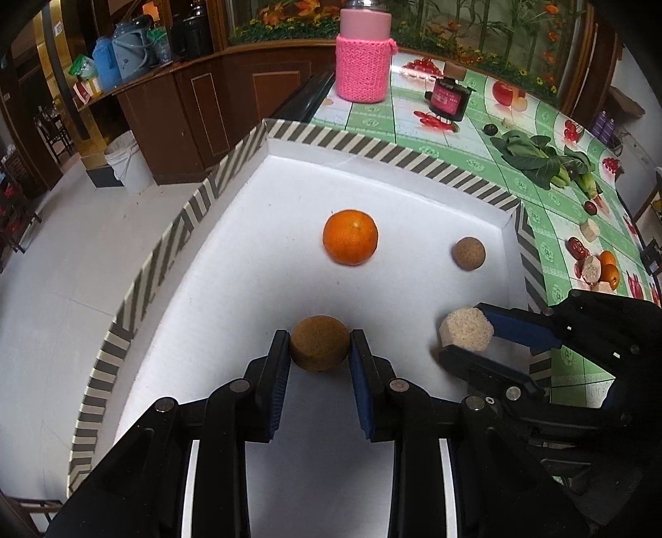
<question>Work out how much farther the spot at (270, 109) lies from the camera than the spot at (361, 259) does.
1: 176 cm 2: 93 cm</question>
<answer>2</answer>
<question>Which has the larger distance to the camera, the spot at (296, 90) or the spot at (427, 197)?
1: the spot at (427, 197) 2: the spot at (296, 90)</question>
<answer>2</answer>
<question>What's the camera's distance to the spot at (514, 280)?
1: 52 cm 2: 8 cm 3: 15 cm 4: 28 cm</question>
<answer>3</answer>
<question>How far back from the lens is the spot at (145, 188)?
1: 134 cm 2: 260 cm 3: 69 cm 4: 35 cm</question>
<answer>1</answer>
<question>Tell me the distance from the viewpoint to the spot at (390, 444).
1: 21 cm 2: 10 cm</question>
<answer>2</answer>
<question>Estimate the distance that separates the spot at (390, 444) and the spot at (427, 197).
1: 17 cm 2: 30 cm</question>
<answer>1</answer>
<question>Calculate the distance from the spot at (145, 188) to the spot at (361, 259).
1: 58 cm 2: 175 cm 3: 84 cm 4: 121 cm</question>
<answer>2</answer>
